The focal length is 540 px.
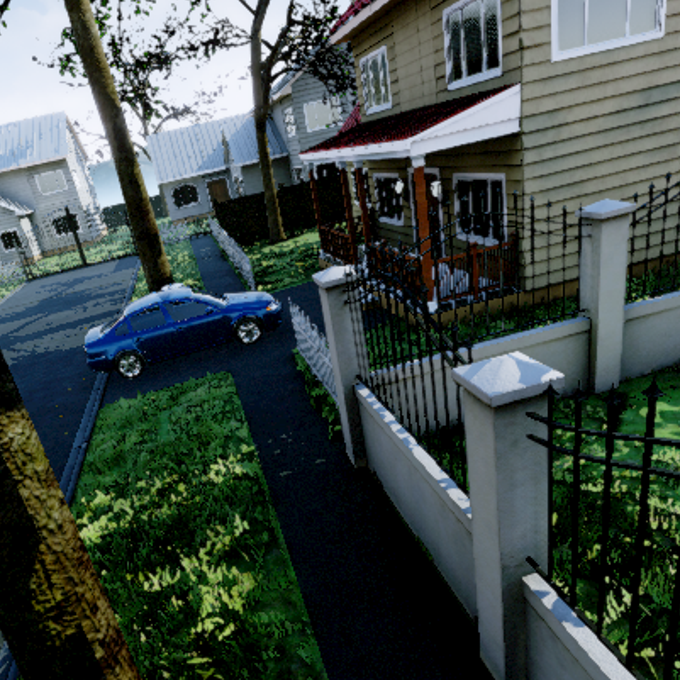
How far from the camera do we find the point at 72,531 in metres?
2.64

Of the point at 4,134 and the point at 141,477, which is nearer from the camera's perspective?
the point at 141,477

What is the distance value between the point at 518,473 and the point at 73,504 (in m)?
6.17

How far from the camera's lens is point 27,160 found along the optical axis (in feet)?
120

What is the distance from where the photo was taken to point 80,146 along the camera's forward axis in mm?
45046

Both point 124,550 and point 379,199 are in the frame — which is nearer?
point 124,550

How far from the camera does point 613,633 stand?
4.14 meters

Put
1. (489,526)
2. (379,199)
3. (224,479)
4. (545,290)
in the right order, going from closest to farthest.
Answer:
(489,526), (224,479), (545,290), (379,199)

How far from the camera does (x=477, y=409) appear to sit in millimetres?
3284

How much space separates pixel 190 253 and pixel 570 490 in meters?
24.3

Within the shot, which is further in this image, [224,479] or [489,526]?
[224,479]

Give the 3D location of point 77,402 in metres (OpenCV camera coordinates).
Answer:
(-5.65, 1.36, 10.83)

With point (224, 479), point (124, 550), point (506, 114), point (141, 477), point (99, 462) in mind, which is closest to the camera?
point (124, 550)

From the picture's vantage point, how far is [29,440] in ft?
8.07

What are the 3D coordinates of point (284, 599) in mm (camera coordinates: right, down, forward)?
(-551, 2491, 4934)

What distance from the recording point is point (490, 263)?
39.2 ft

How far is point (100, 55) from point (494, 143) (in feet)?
38.8

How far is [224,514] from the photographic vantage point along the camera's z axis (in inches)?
244

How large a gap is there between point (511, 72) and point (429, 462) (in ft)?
25.7

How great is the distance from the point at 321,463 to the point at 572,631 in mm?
4308

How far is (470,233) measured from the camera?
12593 mm

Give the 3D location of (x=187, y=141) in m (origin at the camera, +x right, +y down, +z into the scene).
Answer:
(-11.90, -14.85, 41.60)

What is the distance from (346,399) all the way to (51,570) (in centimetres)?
440
